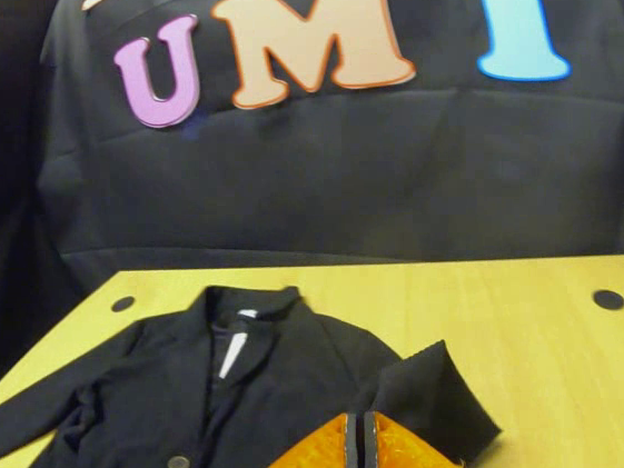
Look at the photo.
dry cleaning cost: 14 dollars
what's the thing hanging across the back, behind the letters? a black cloth backdrop
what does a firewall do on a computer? it monitors network traffic and blocks connections that aren't allowed.
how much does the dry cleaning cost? the dry cleaning costs 14 dollars.
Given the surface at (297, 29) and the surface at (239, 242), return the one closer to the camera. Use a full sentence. Depth-wise, of the surface at (297, 29) and the surface at (239, 242), the nearer is the surface at (297, 29).
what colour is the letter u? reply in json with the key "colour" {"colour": "purple"}
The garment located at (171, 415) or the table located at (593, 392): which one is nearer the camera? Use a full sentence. Out of the garment located at (171, 415) and the table located at (593, 392), closest to the camera is the table.
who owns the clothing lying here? can't tell from the photo
